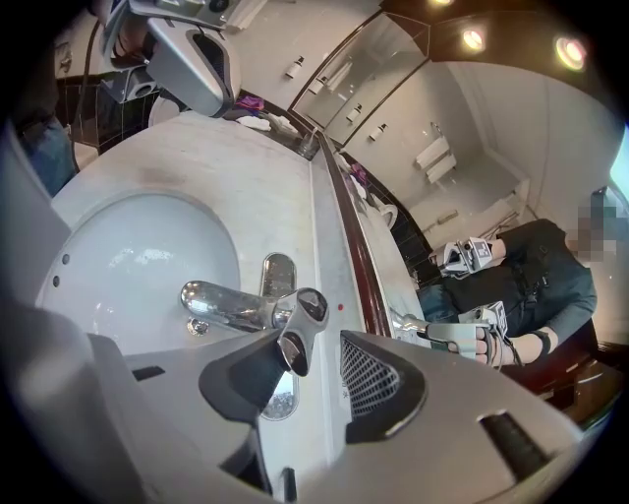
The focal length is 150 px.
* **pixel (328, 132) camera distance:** 41 in
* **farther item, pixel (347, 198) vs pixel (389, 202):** pixel (389, 202)
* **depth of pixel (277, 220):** 13 in
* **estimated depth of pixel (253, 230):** 11 in
